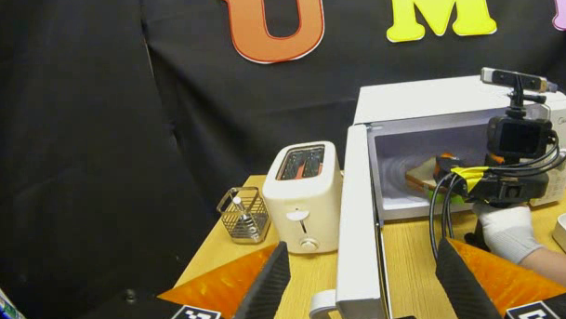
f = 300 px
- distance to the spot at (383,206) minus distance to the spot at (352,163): 19 centimeters
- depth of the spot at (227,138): 87 centimeters
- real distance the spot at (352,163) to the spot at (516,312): 27 centimeters
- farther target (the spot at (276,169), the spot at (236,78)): The spot at (236,78)
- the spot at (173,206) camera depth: 85 centimeters
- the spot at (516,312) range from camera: 6 centimeters
